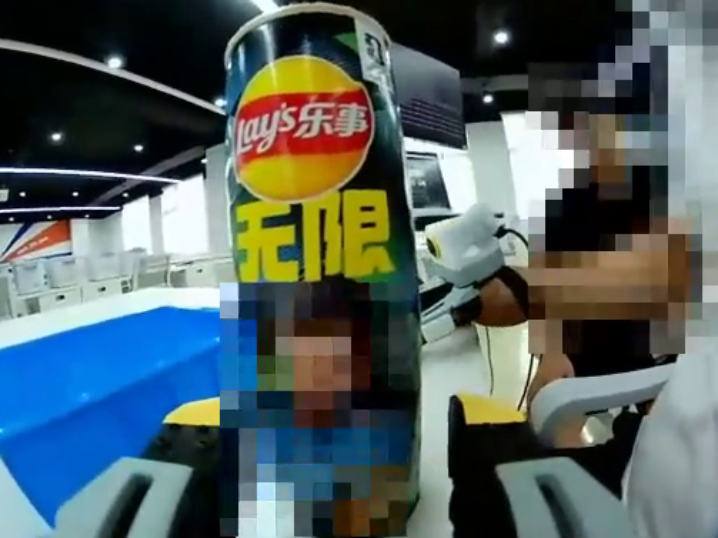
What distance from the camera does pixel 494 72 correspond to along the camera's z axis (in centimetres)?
281.9

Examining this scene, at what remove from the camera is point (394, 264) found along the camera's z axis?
0.275 feet

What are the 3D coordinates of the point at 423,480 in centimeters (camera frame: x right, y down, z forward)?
(3.5, 11.2, 12.8)

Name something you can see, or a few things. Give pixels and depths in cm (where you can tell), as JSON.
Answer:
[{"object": "tall dark chip can", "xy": [320, 151], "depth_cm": 7.5}, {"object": "blue box", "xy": [92, 387]}]

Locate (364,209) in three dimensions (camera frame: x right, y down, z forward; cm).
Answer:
(0.2, -1.6, 7.9)

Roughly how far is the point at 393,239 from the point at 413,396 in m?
0.048

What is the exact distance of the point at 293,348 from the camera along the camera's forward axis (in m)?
0.074

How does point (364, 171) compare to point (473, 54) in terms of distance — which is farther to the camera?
point (473, 54)

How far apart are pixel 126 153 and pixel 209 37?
2.833m

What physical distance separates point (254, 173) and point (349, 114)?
0.031 metres

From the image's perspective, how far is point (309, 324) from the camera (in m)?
0.075

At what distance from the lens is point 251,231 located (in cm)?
7.9

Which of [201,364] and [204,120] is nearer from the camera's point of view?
[201,364]

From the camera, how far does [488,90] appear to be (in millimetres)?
3248

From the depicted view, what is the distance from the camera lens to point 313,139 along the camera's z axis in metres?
0.075

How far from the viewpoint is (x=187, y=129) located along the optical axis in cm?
347.8

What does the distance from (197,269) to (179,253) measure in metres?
2.624

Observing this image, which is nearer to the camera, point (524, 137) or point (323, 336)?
point (323, 336)
